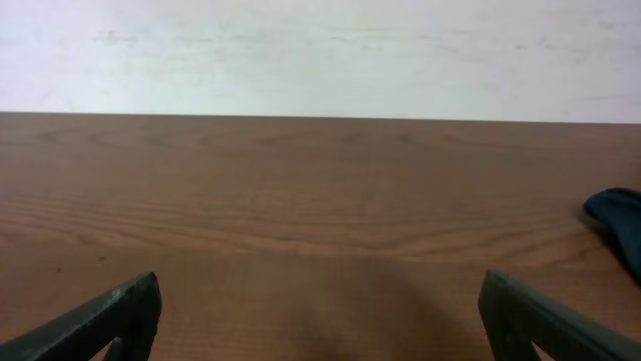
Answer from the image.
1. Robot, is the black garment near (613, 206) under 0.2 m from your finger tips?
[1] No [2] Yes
[1] No
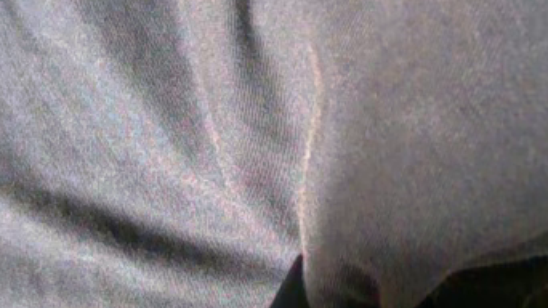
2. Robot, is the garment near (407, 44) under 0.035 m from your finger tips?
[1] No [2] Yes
[1] No
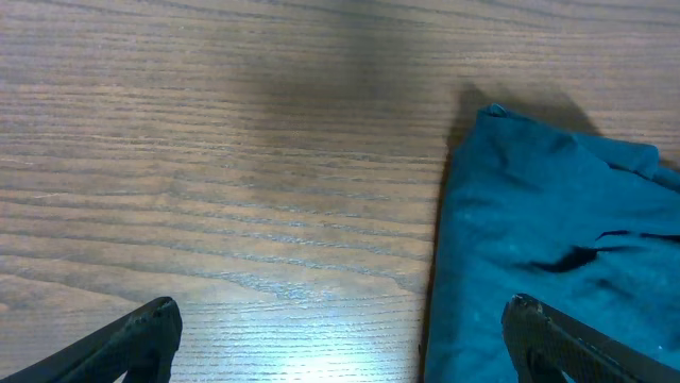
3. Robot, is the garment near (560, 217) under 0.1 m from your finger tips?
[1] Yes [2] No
[2] No
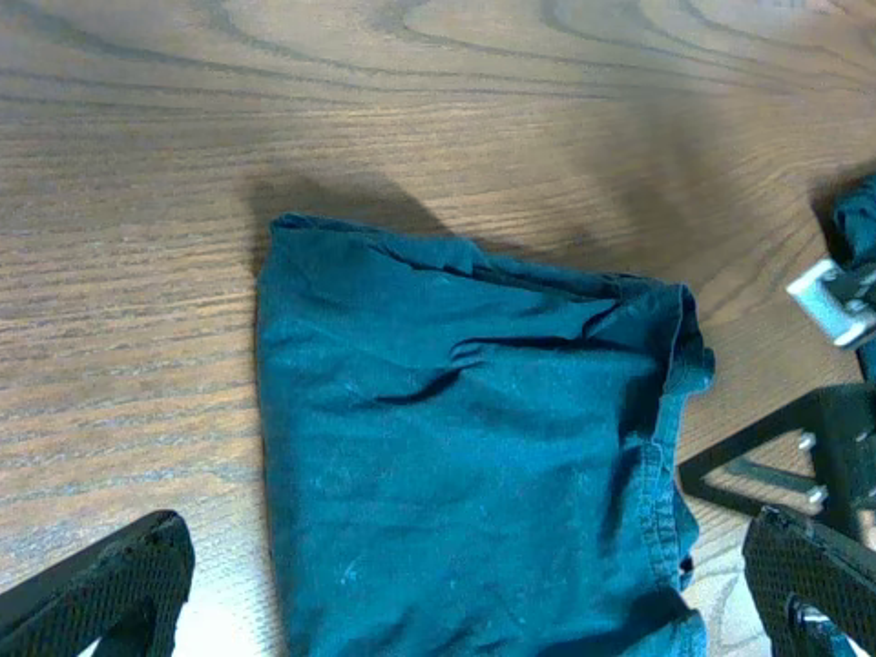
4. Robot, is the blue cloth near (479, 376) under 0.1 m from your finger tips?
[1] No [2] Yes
[1] No
